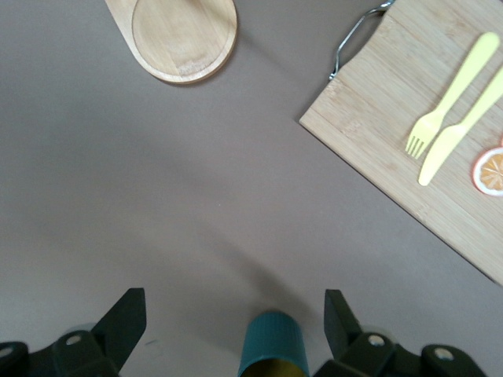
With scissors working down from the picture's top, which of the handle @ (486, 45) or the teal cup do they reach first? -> the handle
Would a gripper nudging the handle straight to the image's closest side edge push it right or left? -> right
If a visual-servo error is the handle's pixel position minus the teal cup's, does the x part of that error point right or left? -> right
